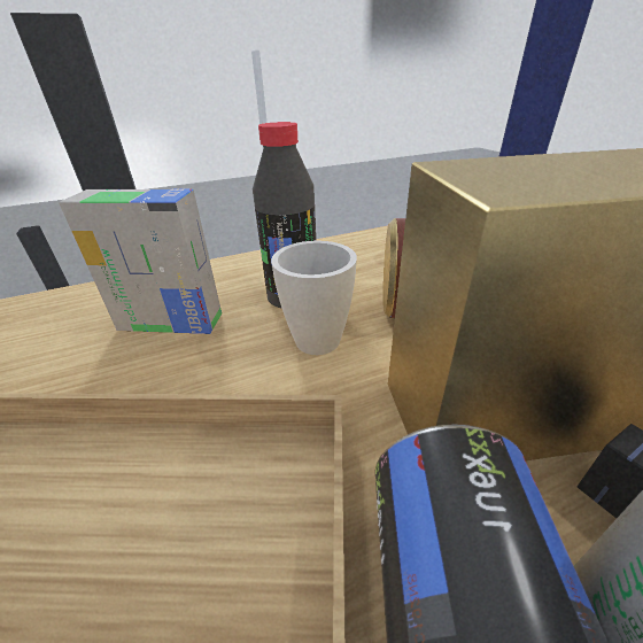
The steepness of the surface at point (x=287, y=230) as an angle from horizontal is 90 deg.
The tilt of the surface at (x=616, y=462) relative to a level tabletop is 90 deg.
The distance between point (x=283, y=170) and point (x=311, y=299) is 11.0 centimeters.
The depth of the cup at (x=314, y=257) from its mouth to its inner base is 7.0 centimeters.
